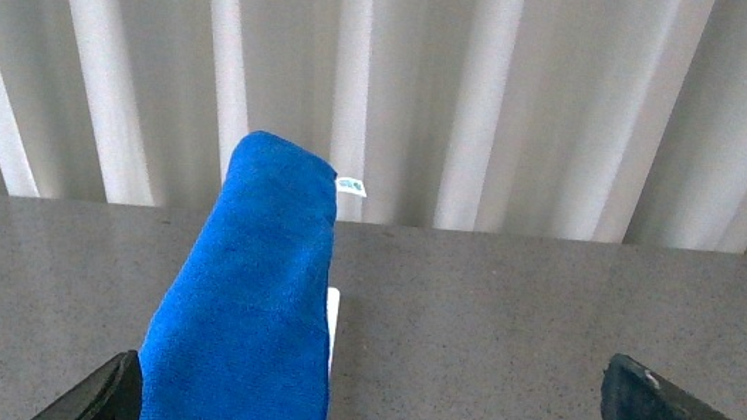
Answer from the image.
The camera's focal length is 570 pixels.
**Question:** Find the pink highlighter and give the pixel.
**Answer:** Can't see any pink highlighter.

